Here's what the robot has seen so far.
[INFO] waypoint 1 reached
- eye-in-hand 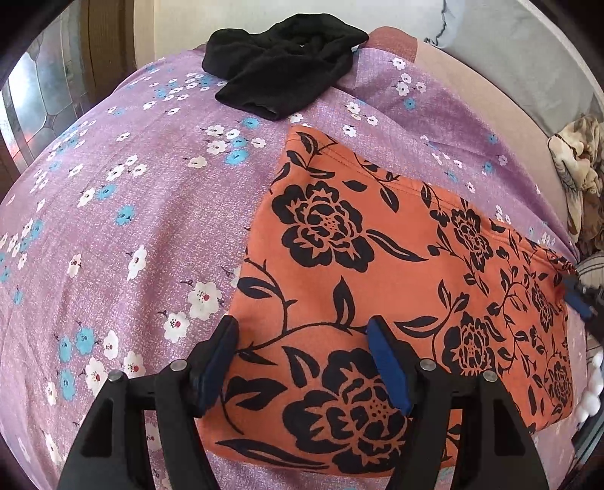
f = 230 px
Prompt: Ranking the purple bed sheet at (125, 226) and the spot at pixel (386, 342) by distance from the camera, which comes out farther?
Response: purple bed sheet at (125, 226)

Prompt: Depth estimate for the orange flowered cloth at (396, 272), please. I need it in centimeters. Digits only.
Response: 15.0

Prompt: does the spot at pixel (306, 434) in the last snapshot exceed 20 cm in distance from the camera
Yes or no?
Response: no

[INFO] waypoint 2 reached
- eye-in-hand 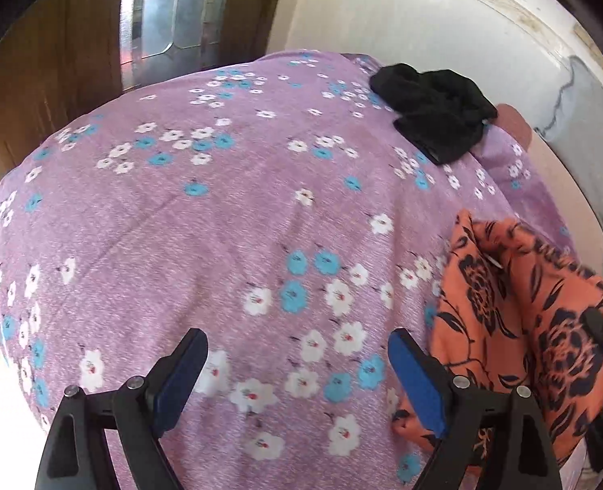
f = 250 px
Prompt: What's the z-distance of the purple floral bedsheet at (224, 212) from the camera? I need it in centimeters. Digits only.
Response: 18.7

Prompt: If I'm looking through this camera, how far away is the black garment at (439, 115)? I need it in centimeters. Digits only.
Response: 36.6

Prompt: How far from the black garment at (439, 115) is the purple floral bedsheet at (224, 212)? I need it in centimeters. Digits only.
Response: 42.5

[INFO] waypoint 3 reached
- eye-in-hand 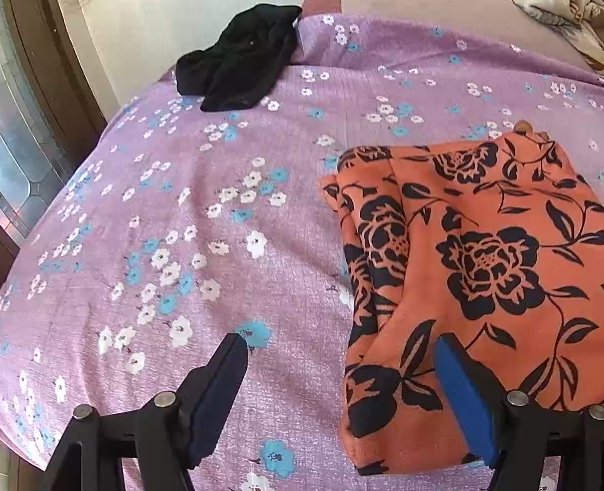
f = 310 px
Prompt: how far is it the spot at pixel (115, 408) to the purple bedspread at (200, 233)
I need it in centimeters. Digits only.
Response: 18.2

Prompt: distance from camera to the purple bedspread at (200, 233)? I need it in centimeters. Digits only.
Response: 29.3

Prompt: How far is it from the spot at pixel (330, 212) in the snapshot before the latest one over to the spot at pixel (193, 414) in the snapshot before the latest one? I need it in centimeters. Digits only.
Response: 18.9

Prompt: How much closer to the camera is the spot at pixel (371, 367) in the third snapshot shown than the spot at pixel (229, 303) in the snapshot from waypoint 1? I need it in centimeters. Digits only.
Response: 2.7

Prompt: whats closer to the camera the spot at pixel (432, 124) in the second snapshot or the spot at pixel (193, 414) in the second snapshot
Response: spot at pixel (193, 414) in the second snapshot

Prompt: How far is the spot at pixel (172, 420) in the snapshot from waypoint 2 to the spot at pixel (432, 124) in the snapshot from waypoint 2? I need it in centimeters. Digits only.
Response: 50.8

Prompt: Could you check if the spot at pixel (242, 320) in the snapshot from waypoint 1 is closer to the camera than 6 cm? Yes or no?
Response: no

